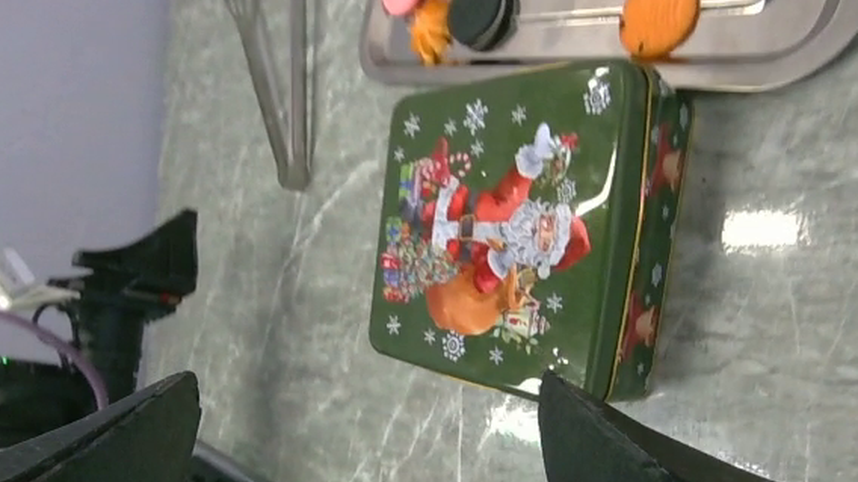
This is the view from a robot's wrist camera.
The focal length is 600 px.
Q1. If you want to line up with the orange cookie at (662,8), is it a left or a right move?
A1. Right.

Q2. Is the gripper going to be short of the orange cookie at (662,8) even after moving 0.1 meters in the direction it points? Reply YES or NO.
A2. YES.

